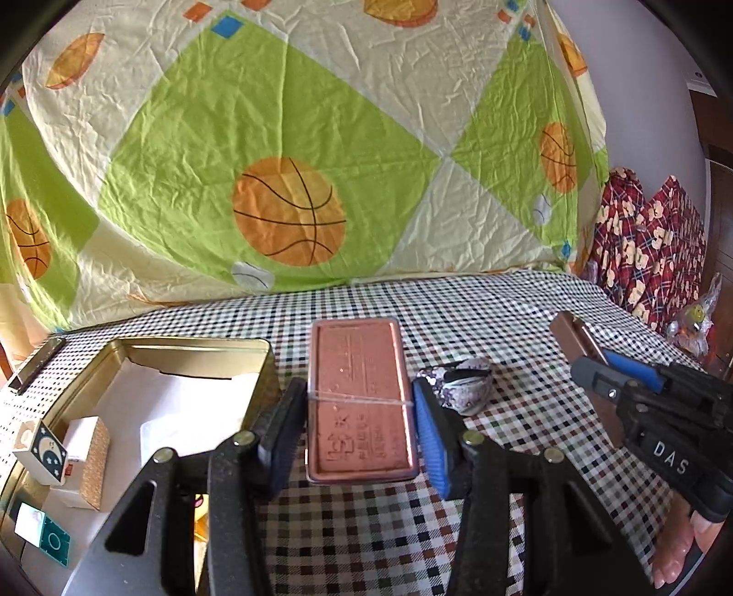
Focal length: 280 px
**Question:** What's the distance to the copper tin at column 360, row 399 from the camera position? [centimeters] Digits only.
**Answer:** 10.7

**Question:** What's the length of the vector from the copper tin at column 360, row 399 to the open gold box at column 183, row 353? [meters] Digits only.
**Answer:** 0.206

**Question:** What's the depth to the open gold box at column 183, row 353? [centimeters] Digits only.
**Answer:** 22.8

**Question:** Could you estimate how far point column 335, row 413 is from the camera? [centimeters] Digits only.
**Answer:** 10.3

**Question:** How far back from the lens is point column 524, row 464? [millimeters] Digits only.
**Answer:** 67

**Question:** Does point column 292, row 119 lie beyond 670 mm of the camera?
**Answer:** No

